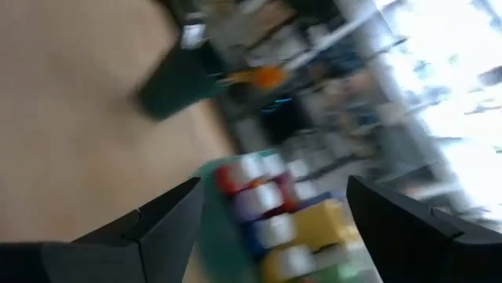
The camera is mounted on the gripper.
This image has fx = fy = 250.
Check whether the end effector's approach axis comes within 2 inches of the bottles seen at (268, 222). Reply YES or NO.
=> NO
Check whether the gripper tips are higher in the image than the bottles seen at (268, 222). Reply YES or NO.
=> YES
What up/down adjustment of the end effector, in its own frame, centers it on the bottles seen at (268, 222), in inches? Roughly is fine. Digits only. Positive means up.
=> -4
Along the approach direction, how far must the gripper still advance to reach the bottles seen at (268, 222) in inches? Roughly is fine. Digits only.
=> 4
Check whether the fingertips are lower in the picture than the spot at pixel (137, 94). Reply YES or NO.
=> YES
